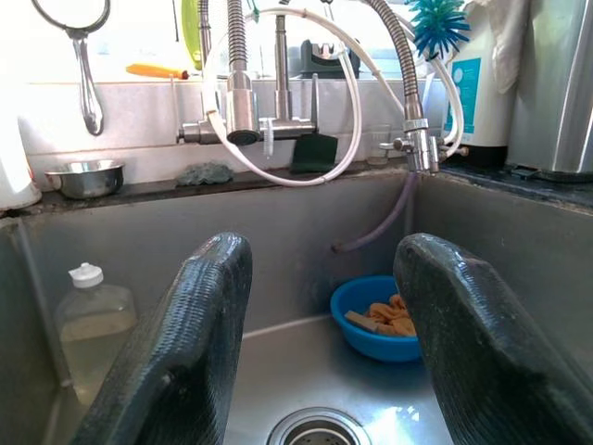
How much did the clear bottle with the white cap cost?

The photo can't show what the bottle cost.

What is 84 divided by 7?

84 divided by 7 is 12.

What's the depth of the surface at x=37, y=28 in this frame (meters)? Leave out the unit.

0.435

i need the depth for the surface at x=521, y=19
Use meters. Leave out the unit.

0.459

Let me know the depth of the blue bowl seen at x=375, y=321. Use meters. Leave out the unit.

0.526

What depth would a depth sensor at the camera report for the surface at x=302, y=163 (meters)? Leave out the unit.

0.547

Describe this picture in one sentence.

Two dark, ribbed gripper fingers reach into a metal sink holding a clear bottle and a blue bowl with orange-tan items in it, with taps, hoses and cleaning things along the back.

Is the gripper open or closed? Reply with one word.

Open

